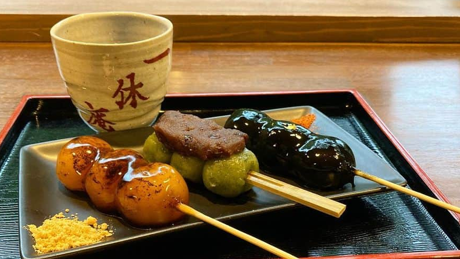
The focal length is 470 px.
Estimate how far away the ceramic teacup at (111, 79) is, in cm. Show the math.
Endpoints: (50, 36), (173, 36)
Real size ≈ 8.0 cm
Size in pixels = 173 − 50 = 123 px
Depth = focal length × real size ÷ size in pixels = 470 × 8.0 ÷ 123 = 30.6 cm
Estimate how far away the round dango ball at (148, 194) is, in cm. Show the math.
Endpoints: (116, 194), (189, 194)
Real size ≈ 3.6 cm
Size in pixels = 189 − 116 = 73 px
Depth = focal length × real size ÷ size in pixels = 470 × 3.6 ÷ 73 = 23.2 cm
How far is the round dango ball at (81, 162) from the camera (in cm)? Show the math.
Endpoints: (98, 137), (64, 186)
Real size ≈ 3.3 cm
Size in pixels = √((98 − 64)² + (186 − 137)²) = 60 px
Depth = focal length × real size ÷ size in pixels = 470 × 3.3 ÷ 60 = 25.9 cm
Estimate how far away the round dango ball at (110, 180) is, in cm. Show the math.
Endpoints: (131, 149), (95, 206)
Real size ≈ 3.5 cm
Size in pixels = √((131 − 95)² + (206 − 149)²) = 67 px
Depth = focal length × real size ÷ size in pixels = 470 × 3.5 ÷ 67 = 24.6 cm
